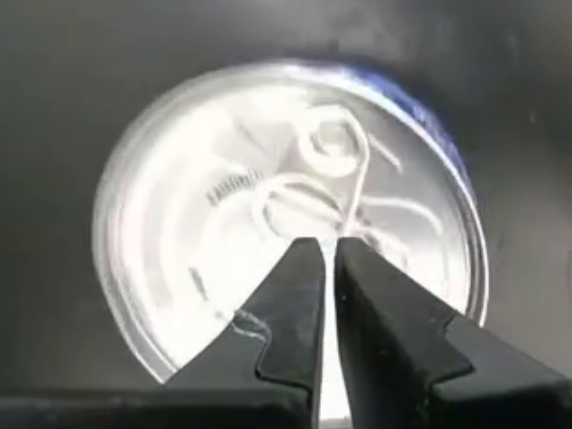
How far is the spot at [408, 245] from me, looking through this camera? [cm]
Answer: 13.4 cm
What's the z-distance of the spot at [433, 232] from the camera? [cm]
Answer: 13.4 cm
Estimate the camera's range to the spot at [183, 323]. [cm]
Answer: 13.9 cm
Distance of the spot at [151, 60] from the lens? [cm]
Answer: 15.8 cm
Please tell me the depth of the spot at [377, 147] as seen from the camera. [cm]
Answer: 13.1 cm
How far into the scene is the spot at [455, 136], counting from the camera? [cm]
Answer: 14.5 cm
